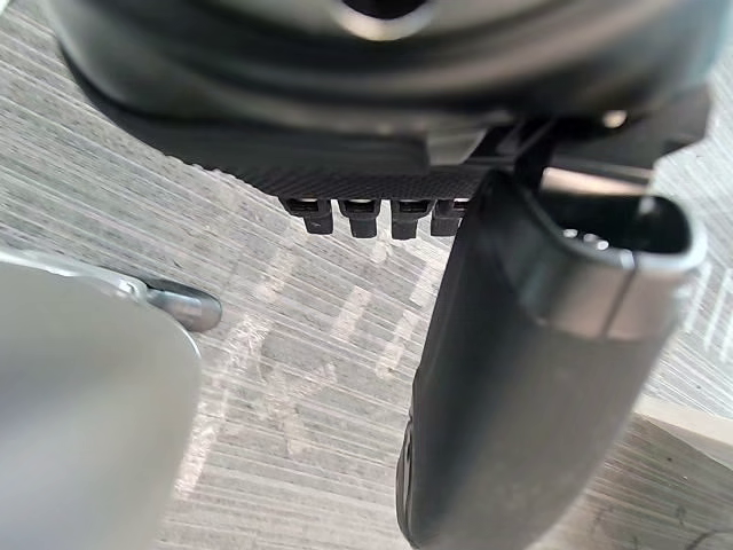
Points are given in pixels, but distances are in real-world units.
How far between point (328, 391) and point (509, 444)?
611 mm

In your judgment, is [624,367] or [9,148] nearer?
[624,367]

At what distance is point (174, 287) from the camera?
0.514 meters

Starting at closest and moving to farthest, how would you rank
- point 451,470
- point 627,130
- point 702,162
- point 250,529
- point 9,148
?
1. point 627,130
2. point 451,470
3. point 9,148
4. point 250,529
5. point 702,162

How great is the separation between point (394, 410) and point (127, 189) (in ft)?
1.886

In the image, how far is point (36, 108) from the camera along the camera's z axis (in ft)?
1.428

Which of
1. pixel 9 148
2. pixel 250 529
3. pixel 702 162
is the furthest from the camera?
pixel 702 162

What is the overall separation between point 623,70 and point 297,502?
73.8cm

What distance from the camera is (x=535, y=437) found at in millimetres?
53

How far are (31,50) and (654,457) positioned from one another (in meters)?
1.626

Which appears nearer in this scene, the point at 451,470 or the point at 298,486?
the point at 451,470

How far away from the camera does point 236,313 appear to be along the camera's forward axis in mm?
558

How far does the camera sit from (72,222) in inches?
18.11

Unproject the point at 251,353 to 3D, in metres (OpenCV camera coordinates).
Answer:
(-0.219, 0.103, 0.575)

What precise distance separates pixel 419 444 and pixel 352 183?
5.5 cm

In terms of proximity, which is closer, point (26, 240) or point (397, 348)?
point (26, 240)

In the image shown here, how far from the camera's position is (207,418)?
22.03 inches

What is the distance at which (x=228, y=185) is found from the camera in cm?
52.9

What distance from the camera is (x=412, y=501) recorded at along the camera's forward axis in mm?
79

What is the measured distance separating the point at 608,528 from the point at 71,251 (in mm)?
1388

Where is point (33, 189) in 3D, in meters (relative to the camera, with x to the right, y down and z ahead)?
(-0.454, -0.132, 0.442)

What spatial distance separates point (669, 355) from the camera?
1026 mm

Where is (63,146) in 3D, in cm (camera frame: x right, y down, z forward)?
(-42.1, -19.2, 45.0)
